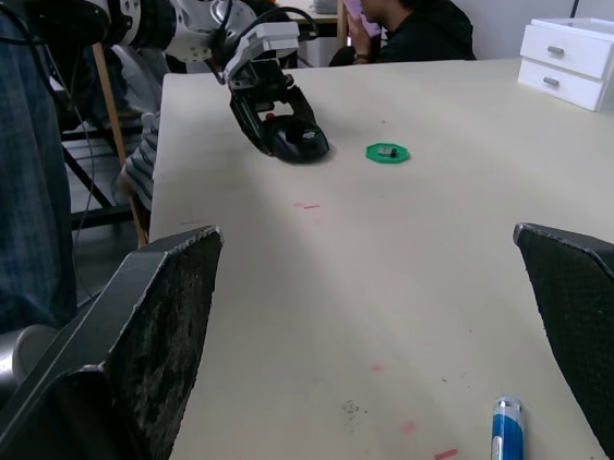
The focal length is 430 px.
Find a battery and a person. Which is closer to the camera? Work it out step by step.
Battery: pixel (504, 432), depth ≈ 19.5 cm
Person: pixel (405, 13), depth ≈ 113.1 cm
Compare the depths: 19.5 < 113.1
Closer: battery
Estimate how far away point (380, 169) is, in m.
0.443
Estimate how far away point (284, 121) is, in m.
0.464
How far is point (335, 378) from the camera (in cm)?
22.1
